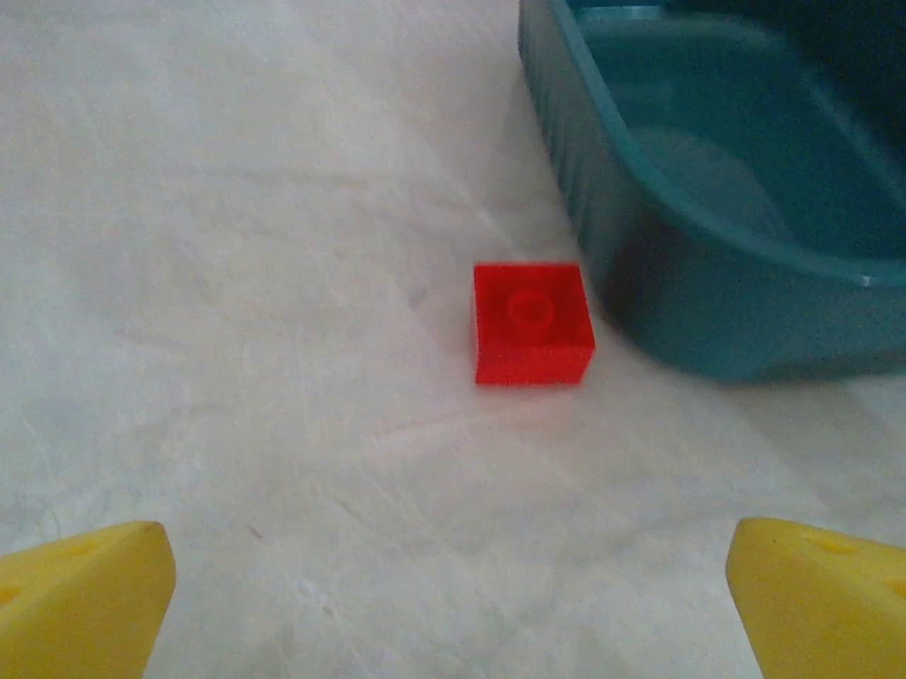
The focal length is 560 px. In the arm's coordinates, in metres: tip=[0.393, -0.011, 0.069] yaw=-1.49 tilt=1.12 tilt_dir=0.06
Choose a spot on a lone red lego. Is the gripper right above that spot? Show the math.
Lone red lego: at (531, 323)
Where the gripper would land: (439, 616)
Offset right in the image ≈ 0.025 m
Offset up in the image ≈ 0.071 m
Image right, in the arm's axes = (cos(yaw), sin(yaw)) = (cos(-1.49), sin(-1.49)) = (0.081, -0.997)
Image up, in the arm's axes = (-sin(yaw), cos(yaw)) = (0.997, 0.081)
Move = offset right · image right + offset up · image up = 0.025 · (0.081, -0.997) + 0.071 · (0.997, 0.081) = (0.073, -0.019) m
Goal = tip + move = (0.393, -0.011) + (0.073, -0.019) = (0.466, -0.030) m
Length of the move = √(0.073² + (-0.019)²) = 0.075 m
Lined up (within 0.02 m)? 0.075 ≥ 0.02, so no
